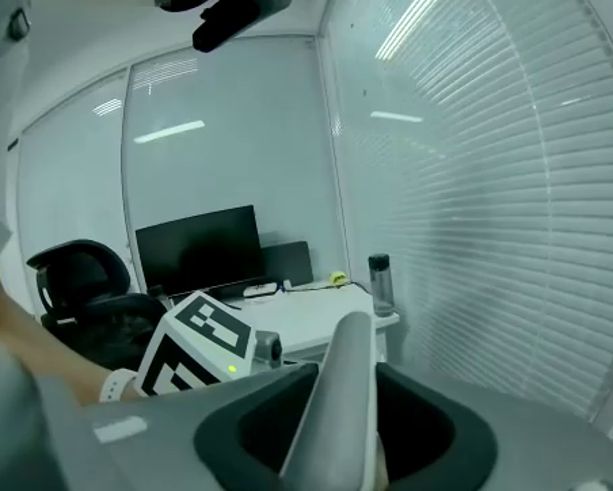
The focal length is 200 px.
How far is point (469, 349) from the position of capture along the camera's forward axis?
34.7cm

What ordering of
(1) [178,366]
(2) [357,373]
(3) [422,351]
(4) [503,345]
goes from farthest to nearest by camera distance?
(3) [422,351], (4) [503,345], (1) [178,366], (2) [357,373]

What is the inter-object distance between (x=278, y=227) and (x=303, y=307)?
1.605 ft

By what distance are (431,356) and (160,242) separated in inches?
48.18

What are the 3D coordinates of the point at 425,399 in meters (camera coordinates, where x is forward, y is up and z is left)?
(0.055, -0.057, -0.042)

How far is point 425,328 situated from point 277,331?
0.486 m

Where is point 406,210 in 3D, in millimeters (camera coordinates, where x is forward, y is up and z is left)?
(557, 108, -290)

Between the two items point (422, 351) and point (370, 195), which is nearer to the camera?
point (422, 351)

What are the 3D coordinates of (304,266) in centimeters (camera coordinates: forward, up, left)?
(112.2, -11.4, 1.3)

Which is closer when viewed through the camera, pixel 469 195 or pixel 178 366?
pixel 178 366

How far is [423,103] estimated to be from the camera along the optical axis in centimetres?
39.3

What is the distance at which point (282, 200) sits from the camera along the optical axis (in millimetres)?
1131

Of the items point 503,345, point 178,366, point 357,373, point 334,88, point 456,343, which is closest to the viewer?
point 357,373

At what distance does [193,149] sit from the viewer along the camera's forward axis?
3.447 ft

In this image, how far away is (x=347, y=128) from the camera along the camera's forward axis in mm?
890

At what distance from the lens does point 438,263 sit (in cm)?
44.6

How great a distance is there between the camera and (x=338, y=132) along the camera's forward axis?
1.019 meters

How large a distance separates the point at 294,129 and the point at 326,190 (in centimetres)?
39.0

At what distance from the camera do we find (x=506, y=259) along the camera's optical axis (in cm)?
25.4

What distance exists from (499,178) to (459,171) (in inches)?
3.86

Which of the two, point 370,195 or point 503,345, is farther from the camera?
point 370,195

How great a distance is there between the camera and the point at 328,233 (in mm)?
1171

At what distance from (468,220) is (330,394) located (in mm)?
421
